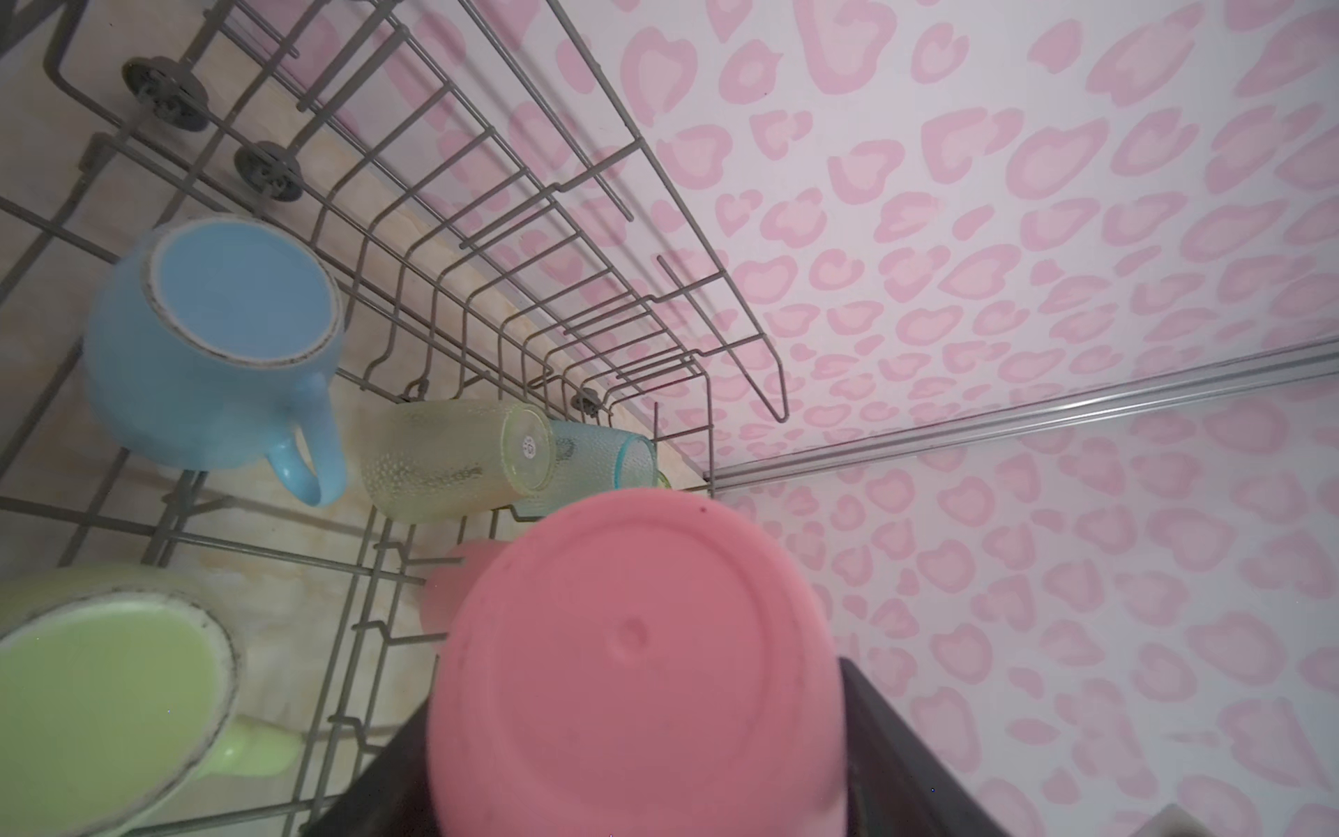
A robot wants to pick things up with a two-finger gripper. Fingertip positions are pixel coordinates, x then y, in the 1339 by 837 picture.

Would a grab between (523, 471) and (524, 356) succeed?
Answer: No

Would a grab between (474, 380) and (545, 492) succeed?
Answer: Yes

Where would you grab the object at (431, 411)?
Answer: [[471, 520], [492, 393]]

